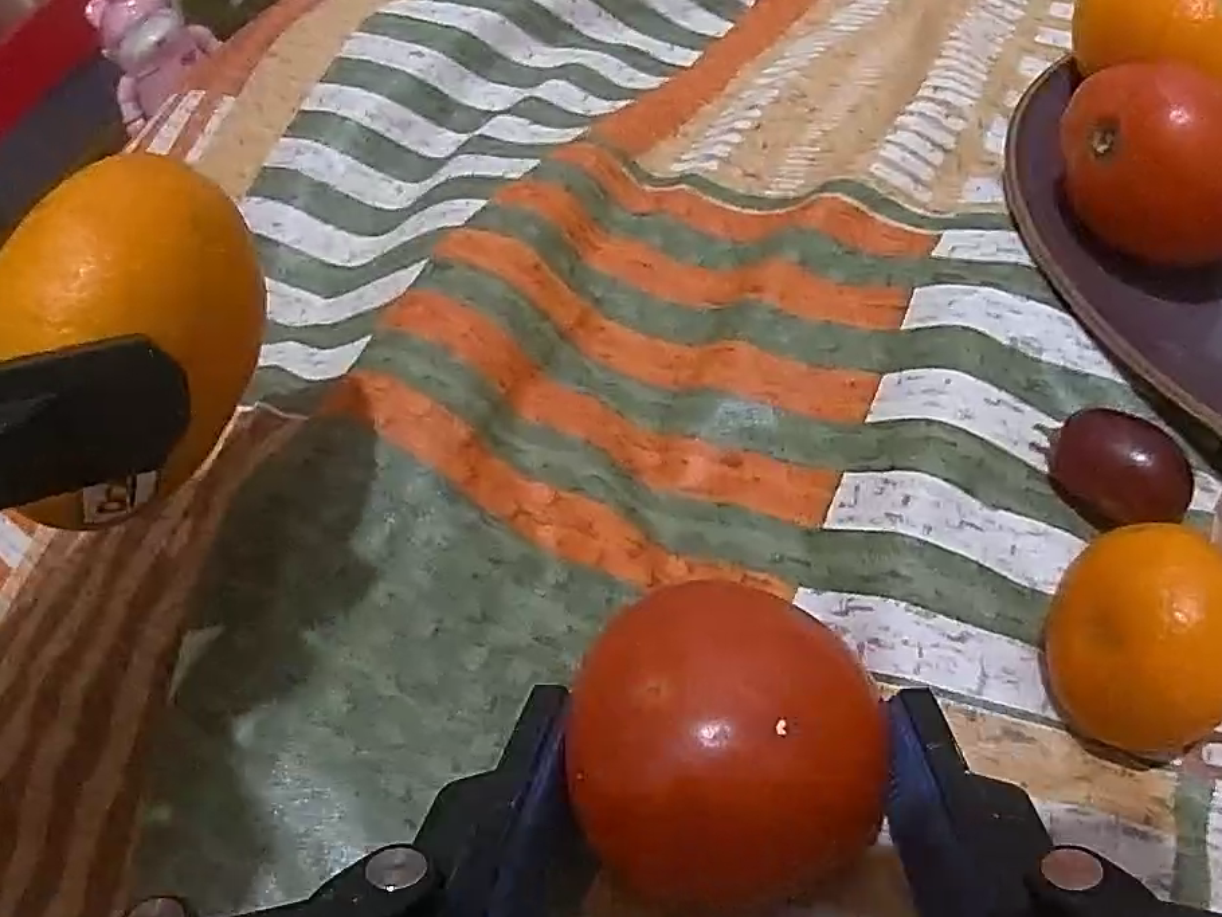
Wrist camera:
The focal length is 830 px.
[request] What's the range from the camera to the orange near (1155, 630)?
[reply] 4.0 inches
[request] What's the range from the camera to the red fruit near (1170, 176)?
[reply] 5.7 inches
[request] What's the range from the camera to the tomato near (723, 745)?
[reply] 3.7 inches
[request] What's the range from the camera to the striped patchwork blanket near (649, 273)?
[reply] 7.8 inches
